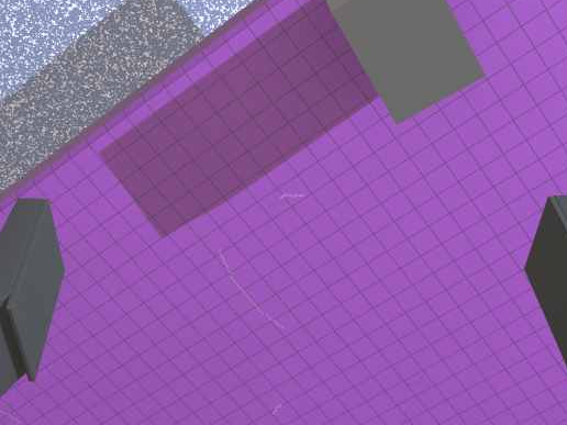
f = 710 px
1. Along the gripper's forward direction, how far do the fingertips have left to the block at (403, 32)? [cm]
6.2 cm.
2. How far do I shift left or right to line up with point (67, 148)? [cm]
Left by 7.2 cm.
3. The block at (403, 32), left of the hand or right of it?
Right.
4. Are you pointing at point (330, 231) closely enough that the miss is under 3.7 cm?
No.
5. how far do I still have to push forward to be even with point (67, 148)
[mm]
98 mm.
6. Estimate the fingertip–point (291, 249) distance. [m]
0.109 m.
